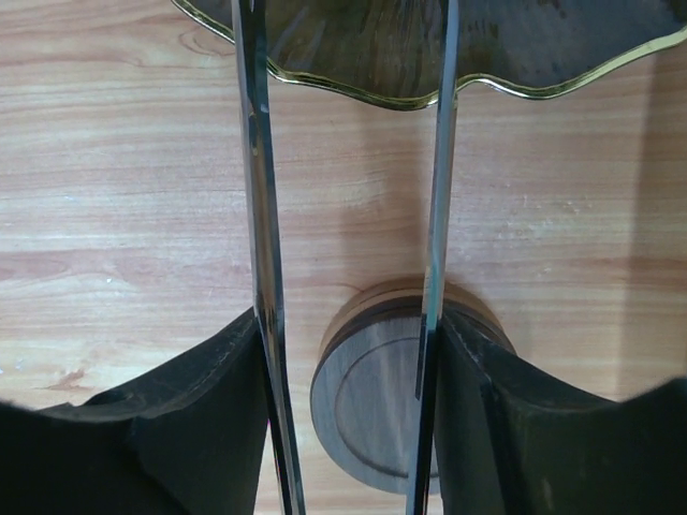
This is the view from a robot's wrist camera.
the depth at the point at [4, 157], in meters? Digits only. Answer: 0.202
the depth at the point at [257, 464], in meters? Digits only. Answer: 0.120
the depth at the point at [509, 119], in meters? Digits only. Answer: 0.185
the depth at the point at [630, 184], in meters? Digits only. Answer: 0.190
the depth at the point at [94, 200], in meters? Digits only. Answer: 0.205
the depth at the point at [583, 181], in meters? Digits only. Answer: 0.191
